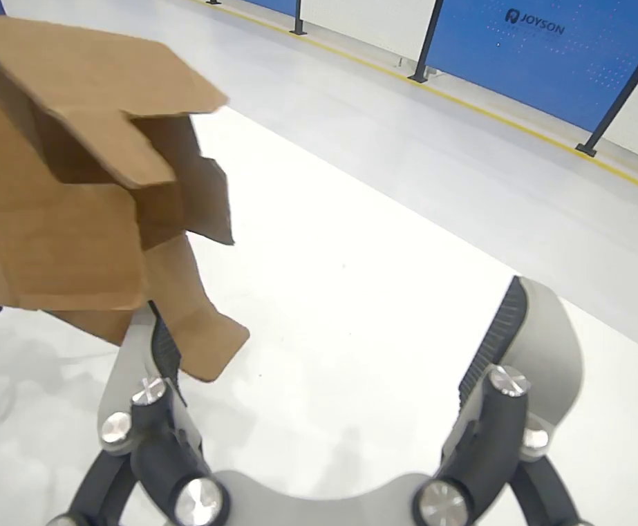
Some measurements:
Operator: depth of the point at (329, 459)
Robot: 0.29 metres
Operator: For my depth test, please say which of the point at (339, 356) and the point at (459, 171) is the farther object.
Robot: the point at (459, 171)
Operator: What's the distance to the point at (569, 348) from the camera position?
Robot: 0.08 metres
Operator: Give me the range from the camera to the point at (262, 15).
Robot: 4.01 metres
Operator: How far back from the lens is the point at (559, 143)?
Robot: 2.52 metres
Operator: the point at (626, 94) further than 0.9 metres from cam
Answer yes or no.
Robot: yes
Operator: I'm wondering how far the point at (459, 171) is from the point at (559, 143).
Robot: 1.13 metres
